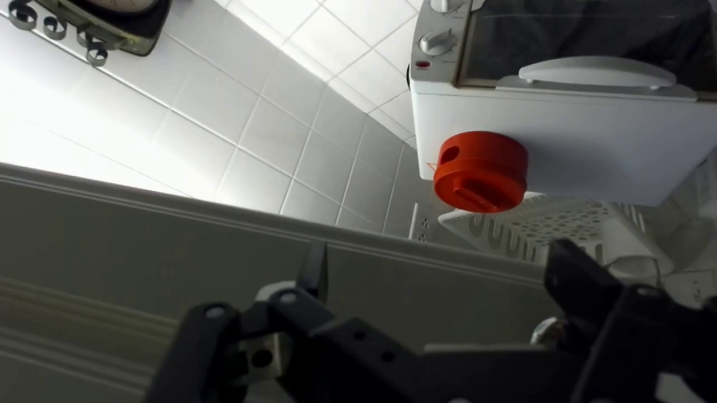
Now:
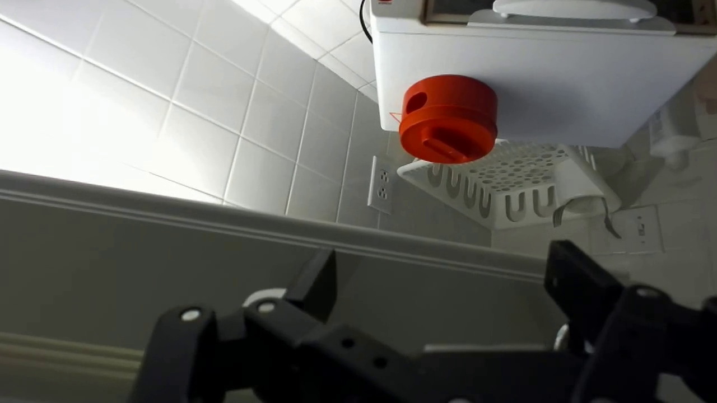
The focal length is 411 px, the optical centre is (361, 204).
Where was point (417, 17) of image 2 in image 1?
[450, 81]
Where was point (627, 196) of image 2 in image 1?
[680, 259]
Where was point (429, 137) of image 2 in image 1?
[461, 187]
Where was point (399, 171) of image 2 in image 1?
[439, 219]
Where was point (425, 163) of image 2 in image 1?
[464, 212]
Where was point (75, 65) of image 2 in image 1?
[164, 114]
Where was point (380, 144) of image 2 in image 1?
[423, 193]
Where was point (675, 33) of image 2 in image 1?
[697, 100]
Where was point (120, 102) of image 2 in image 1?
[195, 145]
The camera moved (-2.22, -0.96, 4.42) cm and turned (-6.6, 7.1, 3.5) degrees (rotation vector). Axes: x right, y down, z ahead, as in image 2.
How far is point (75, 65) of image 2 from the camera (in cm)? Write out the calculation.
Same point in image 1: (164, 114)
Lens distortion: small
Without the rotation = (164, 114) rotated by (6.6, -7.1, -3.5) degrees = (82, 69)
Shift in x = 82 - 75 = 7 px, too small to triangulate
Depth ≈ 51.3 cm
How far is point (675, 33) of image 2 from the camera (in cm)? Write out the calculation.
Same point in image 1: (697, 100)
Lens distortion: small
Without the rotation = (697, 100) rotated by (6.6, -7.1, -3.5) degrees = (622, 41)
Shift in x = 622 - 675 = -53 px
Pixels from centre = 622 - 361 = 261 px
Depth = (focal length * move right - pixels from centre * move ahead) / shift = (411 * (-2.22) - 261 * 4.42) / (-53) = (-912.42 - 1153.62) / (-53) = -2066.04 / (-53) = 39.0 cm
